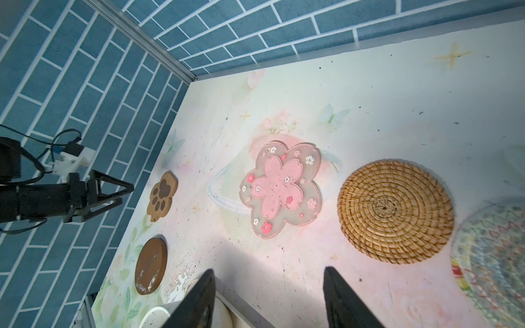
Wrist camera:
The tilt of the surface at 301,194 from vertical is 89 degrees.
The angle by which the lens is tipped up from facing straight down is 41 degrees.
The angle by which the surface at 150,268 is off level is 1 degree.
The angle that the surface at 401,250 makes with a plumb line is 88 degrees.
